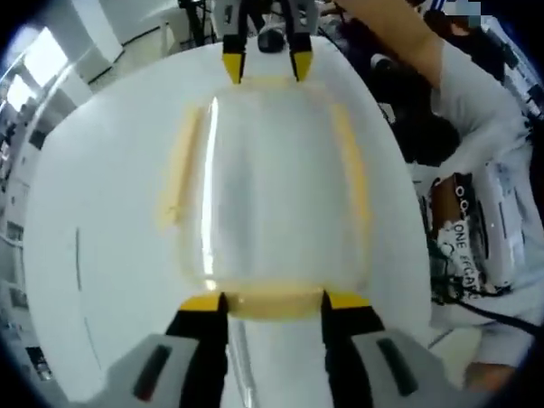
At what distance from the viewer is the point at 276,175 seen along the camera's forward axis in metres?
0.191

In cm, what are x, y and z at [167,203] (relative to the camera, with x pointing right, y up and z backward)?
(-13.1, 0.1, -21.5)

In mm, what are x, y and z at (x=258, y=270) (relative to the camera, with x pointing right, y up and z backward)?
(-12, -59, -163)

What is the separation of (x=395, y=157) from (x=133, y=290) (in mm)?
412

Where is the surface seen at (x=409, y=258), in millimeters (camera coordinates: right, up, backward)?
(176, -70, -189)

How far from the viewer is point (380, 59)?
1.898 ft

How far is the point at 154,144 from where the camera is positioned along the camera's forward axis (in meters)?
0.247

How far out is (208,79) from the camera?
28.6cm

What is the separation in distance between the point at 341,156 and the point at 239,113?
0.138m

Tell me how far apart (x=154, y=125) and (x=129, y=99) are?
0.168m

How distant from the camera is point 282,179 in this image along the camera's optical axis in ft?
0.624

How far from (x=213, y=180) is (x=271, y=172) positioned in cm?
6.2

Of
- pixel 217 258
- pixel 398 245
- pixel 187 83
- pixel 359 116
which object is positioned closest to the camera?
pixel 217 258

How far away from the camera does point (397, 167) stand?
0.225 m

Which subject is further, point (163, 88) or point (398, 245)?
point (163, 88)

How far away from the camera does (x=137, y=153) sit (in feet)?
0.803

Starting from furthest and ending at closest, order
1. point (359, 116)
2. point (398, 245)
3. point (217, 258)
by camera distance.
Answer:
point (359, 116)
point (398, 245)
point (217, 258)

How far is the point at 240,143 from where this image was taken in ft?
0.676

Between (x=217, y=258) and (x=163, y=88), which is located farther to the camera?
(x=163, y=88)

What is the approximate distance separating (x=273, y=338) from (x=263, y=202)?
0.150 meters

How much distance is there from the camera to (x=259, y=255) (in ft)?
0.550

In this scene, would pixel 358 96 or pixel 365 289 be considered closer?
pixel 365 289

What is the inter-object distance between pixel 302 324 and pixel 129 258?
0.769ft
